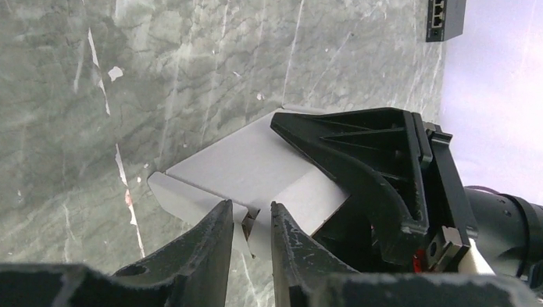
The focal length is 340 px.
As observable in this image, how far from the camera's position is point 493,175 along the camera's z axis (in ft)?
2.167

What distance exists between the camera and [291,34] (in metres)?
0.278

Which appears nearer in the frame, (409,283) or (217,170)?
(409,283)

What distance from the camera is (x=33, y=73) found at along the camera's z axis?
0.149 m

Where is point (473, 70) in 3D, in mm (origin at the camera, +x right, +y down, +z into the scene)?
(372, -152, 630)

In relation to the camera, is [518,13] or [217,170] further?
[518,13]

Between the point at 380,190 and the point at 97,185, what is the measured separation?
0.144 meters

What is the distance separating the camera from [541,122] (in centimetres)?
58.6

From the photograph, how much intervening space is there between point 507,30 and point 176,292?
2.314 ft

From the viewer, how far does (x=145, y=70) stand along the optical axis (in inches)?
7.43

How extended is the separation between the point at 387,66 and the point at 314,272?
1.307 ft

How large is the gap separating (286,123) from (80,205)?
0.124 m

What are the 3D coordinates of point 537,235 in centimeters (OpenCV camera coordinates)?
(12.2, 3.8, 15.4)

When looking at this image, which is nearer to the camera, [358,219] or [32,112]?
[32,112]

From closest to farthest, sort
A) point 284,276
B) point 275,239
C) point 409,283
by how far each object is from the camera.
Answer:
point 409,283
point 284,276
point 275,239

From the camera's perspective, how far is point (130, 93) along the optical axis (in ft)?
0.605

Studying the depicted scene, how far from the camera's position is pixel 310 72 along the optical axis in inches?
12.05

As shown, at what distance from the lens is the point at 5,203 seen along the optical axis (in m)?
0.148

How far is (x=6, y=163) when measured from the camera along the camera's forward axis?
14.6 cm

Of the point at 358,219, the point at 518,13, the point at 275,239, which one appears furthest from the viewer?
the point at 518,13

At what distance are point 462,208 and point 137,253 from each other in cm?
17.9

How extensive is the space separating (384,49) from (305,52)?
0.531ft

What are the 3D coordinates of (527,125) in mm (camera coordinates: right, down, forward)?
(452, -49, 599)
